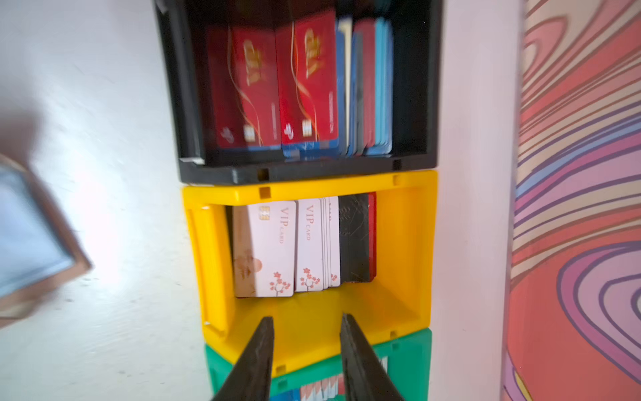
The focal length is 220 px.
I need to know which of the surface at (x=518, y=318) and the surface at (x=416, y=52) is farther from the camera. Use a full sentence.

Between the surface at (x=518, y=318) and the surface at (x=416, y=52), the more distant from the lens is the surface at (x=518, y=318).

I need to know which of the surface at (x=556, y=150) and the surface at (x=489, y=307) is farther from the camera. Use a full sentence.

Between the surface at (x=556, y=150) and the surface at (x=489, y=307), the more distant from the lens is the surface at (x=489, y=307).

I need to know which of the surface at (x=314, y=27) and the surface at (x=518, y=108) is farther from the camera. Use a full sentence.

Between the surface at (x=314, y=27) and the surface at (x=518, y=108), the more distant from the lens is the surface at (x=518, y=108).

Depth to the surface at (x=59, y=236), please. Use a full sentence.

The z-distance from the camera to the surface at (x=59, y=236) is 16.7 centimetres.

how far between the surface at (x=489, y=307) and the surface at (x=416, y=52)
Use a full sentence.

The segment joining the surface at (x=489, y=307) and the surface at (x=416, y=52) has a length of 35.7 centimetres.

